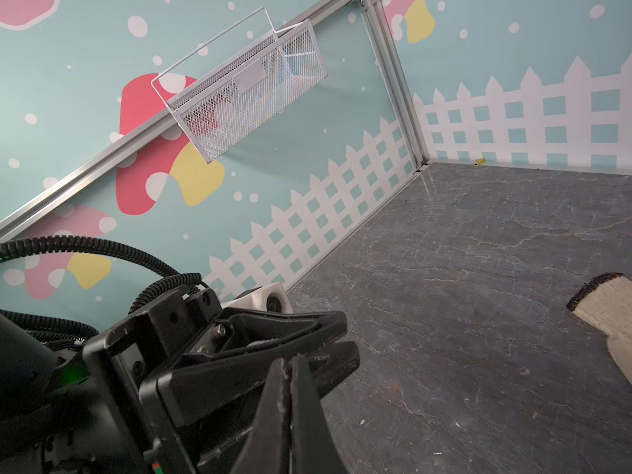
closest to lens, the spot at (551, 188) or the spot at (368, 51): the spot at (551, 188)
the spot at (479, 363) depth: 34 cm
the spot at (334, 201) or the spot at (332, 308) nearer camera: the spot at (332, 308)
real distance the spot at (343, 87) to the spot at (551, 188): 44 cm
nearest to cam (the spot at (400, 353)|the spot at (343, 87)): the spot at (400, 353)
